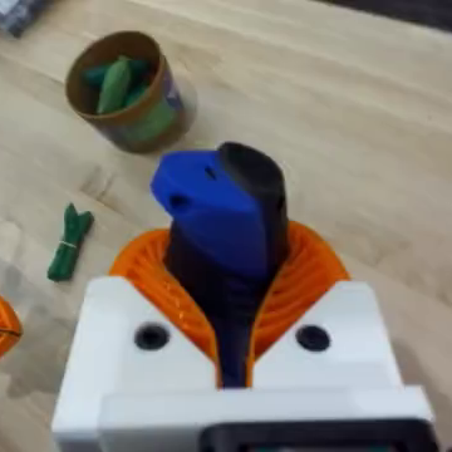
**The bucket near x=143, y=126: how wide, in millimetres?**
The bucket near x=143, y=126: about 137 millimetres.

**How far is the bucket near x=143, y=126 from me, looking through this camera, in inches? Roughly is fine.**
Somewhere near 23 inches.

